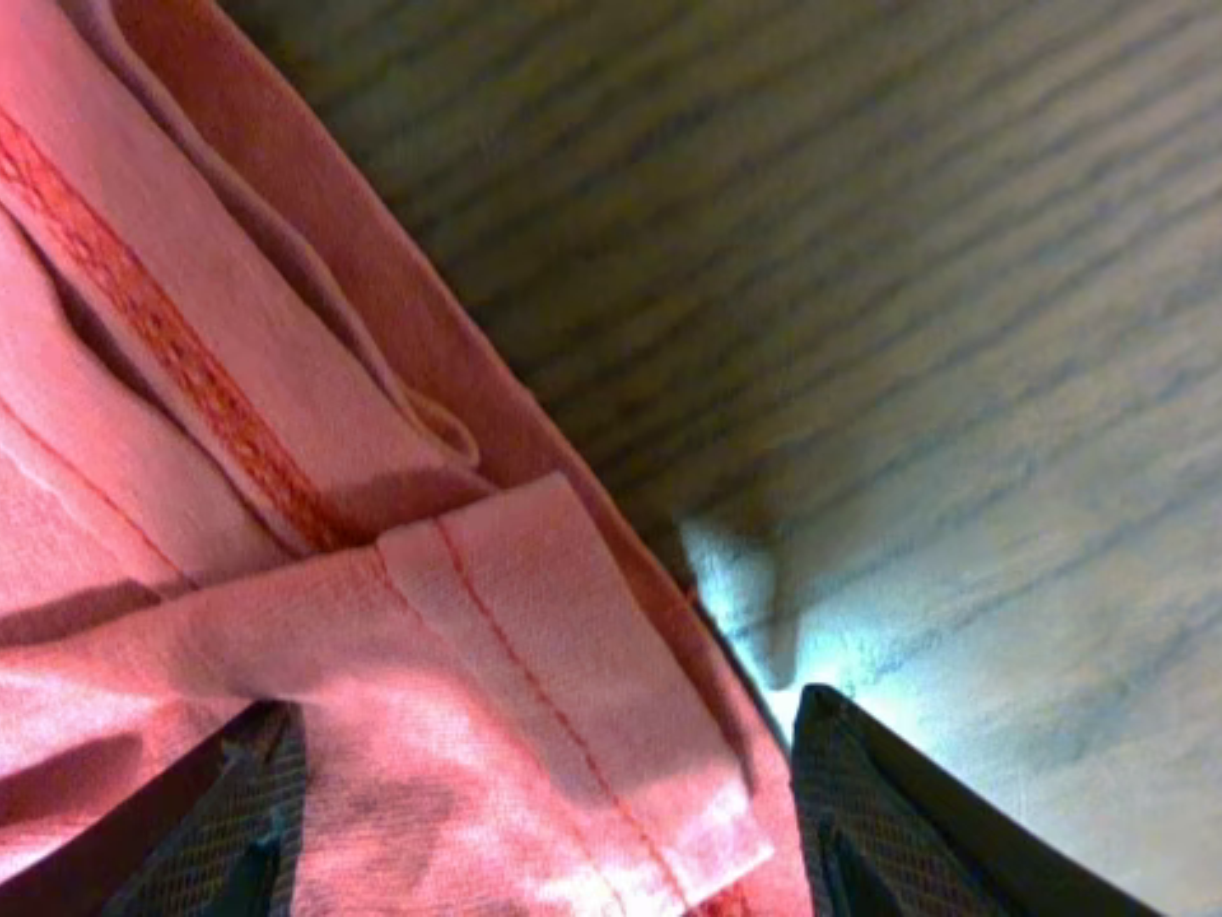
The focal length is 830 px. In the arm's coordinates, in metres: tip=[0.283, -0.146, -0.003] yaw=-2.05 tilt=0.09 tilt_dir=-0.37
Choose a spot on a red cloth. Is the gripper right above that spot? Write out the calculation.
Red cloth: at (212, 505)
Going straight down, the gripper lands at: (540, 758)
Error right in the picture ≈ -0.036 m
Error up in the picture ≈ 0.030 m
Picture right, in the arm's axes = (cos(yaw), sin(yaw)) = (cos(-2.05), sin(-2.05)) = (-0.461, -0.887)
Picture up, in the arm's axes = (-sin(yaw), cos(yaw)) = (0.887, -0.461)
Move = error right × picture right + error up × picture up = -0.036 × (-0.461, -0.887) + 0.030 × (0.887, -0.461) = (0.043, 0.018) m
New position = tip + move = (0.283, -0.146) + (0.043, 0.018) = (0.326, -0.128) m
Length of the move = √(0.043² + 0.018²) = 0.047 m
Lined up (within 0.02 m)? 0.047 ≥ 0.02, so no
